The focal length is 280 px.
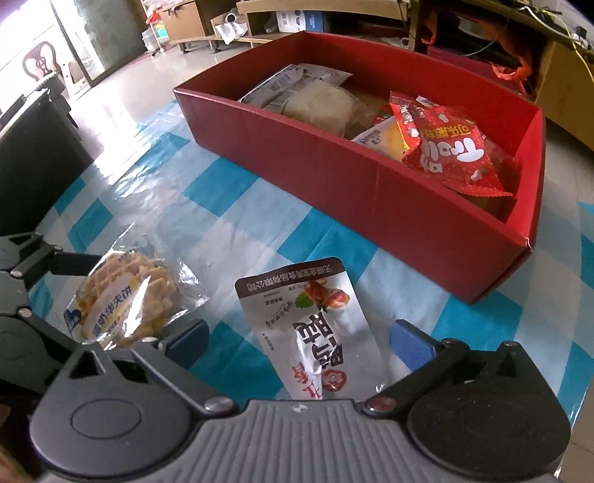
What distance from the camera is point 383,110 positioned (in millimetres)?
237

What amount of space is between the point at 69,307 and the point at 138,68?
2285mm

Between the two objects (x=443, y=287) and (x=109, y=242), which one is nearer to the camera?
(x=443, y=287)

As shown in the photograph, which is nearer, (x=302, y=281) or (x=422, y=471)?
(x=422, y=471)

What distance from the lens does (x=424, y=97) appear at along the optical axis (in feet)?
0.699

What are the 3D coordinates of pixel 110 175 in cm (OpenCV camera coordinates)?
(-22.5, -9.9, 26.4)

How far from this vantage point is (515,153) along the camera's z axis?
0.197 m

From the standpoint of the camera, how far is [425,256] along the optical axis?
0.146 m

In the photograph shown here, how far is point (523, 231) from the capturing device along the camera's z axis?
9.6cm

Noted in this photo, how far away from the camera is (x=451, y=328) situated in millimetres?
142

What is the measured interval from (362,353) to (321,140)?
4.48 inches

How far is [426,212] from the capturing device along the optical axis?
0.121 m

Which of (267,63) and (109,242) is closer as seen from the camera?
(109,242)

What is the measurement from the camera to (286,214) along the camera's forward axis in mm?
195

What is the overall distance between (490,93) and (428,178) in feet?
0.583

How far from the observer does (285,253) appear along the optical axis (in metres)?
0.180

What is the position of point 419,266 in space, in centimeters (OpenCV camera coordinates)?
(7.2, 0.5, 15.7)

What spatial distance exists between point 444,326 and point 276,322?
0.098 meters

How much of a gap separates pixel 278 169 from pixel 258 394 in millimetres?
146

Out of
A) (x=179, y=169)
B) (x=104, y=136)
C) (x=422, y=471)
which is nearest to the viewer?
(x=422, y=471)

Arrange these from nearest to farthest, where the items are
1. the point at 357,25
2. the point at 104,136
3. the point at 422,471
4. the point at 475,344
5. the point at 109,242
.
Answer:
the point at 422,471 < the point at 475,344 < the point at 109,242 < the point at 357,25 < the point at 104,136

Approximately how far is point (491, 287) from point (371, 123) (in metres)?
0.185

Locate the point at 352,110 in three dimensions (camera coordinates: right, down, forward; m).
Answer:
(0.043, -0.120, 0.198)
